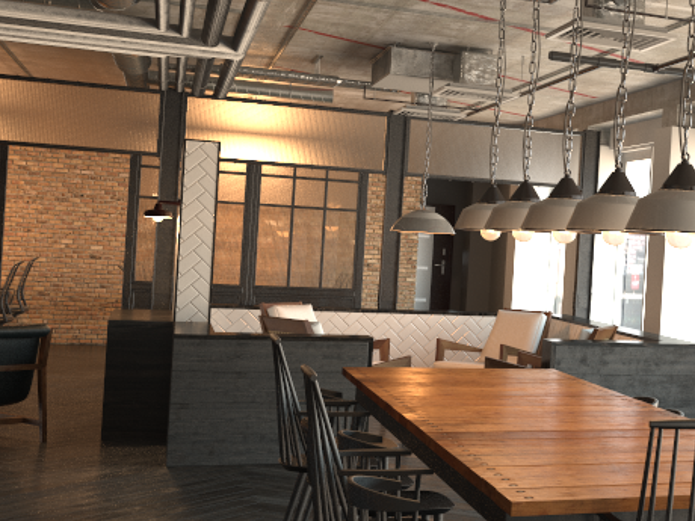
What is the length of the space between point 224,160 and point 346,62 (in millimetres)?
1454

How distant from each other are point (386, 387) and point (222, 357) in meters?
2.66

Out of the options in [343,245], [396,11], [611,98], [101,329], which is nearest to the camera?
[396,11]

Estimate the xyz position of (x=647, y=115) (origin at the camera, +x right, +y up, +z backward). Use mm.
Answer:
(2847, 1463, -12479)

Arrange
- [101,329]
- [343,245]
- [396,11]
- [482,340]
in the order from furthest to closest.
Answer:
[101,329], [343,245], [482,340], [396,11]

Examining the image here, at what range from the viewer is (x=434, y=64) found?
436 inches

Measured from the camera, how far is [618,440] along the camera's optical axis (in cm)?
462

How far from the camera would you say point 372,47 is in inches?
446

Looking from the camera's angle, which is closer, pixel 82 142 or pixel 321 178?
pixel 82 142

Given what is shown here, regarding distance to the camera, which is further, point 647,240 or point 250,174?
point 250,174

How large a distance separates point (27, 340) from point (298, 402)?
12.6 feet

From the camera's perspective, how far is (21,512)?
7.39 meters

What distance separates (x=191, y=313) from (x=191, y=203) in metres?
0.78

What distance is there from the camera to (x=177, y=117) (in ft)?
42.1

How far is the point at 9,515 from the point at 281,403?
196cm

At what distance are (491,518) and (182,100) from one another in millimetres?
9399

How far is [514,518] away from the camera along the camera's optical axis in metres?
3.74

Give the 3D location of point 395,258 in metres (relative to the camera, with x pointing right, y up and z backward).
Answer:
(0.46, 0.01, -13.10)

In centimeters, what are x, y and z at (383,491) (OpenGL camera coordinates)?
(12, -75, -432)

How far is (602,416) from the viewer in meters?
5.29

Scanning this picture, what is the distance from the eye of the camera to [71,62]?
48.1 feet

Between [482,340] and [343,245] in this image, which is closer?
[482,340]

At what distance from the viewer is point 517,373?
276 inches
